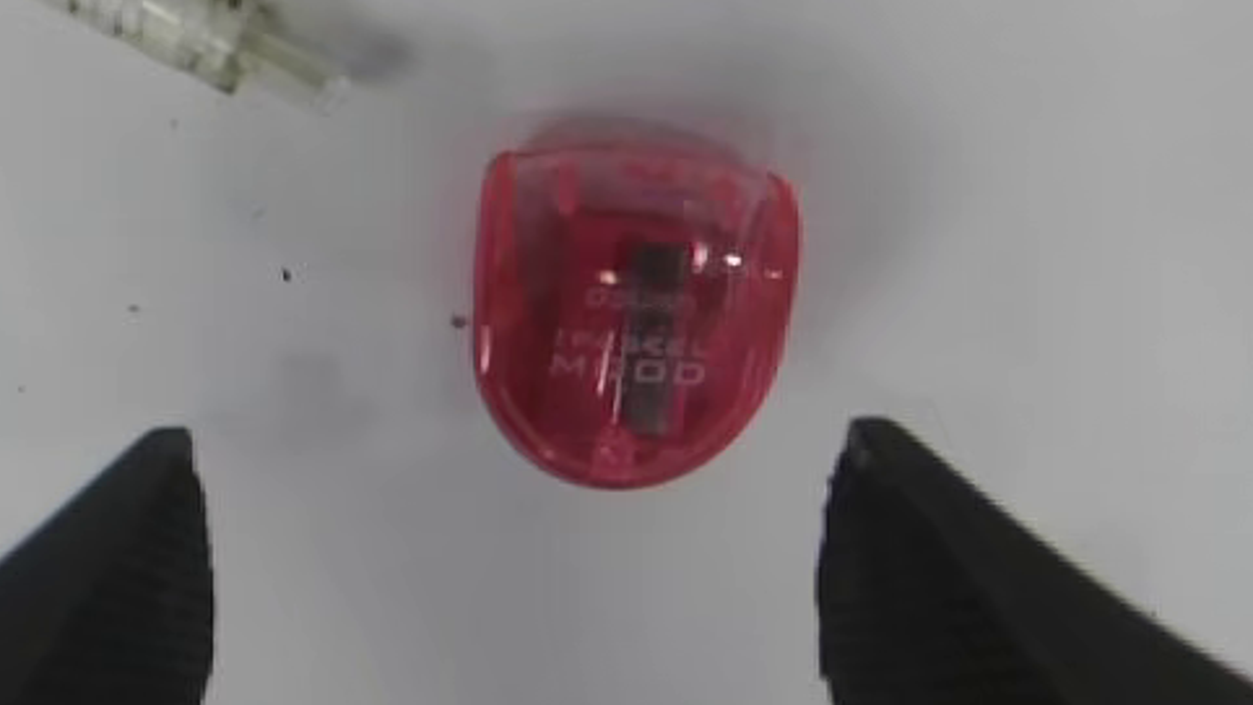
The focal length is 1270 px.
Query: How wide do my fingers need to spread to hold the red pencil sharpener? Answer in meters.
Result: 0.037 meters
Query: Where along the depth axis is the red pencil sharpener, counting from the camera? Answer in meters.
Result: 0.144 meters
